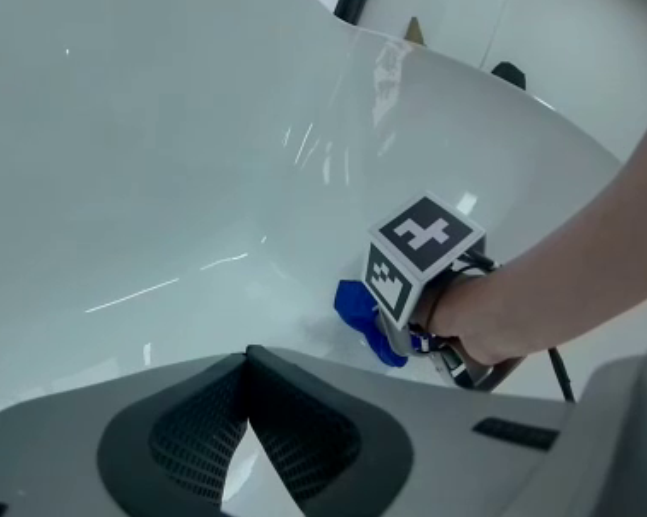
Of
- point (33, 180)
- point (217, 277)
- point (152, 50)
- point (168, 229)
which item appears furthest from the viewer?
point (217, 277)

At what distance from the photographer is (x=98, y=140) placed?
0.160m

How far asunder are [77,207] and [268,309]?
10.71 inches

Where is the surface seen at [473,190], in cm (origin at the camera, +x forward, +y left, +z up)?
(37.0, -22.4, 9.3)

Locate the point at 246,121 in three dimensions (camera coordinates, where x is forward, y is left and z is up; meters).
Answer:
(0.305, 0.095, 0.184)

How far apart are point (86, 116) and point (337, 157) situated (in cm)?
34.1

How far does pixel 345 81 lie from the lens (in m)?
0.389

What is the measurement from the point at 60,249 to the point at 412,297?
1.040 feet

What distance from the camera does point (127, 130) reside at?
17.9cm

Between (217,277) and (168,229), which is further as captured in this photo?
(217,277)

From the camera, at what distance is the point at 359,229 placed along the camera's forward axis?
1.318 feet

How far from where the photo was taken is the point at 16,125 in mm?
91

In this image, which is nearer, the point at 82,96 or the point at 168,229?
the point at 82,96

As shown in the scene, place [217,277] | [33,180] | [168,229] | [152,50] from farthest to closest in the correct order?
[217,277] → [168,229] → [152,50] → [33,180]

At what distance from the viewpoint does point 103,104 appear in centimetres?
14.8

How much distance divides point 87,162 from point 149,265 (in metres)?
0.141

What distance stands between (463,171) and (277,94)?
0.295 m

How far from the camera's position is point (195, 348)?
280 millimetres

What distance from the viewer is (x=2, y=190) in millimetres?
103

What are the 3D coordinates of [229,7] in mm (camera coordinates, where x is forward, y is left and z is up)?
(198, 85, 284)

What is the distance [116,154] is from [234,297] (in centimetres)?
23.3

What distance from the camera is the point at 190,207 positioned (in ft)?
0.935

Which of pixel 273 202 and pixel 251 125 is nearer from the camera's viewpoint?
pixel 251 125
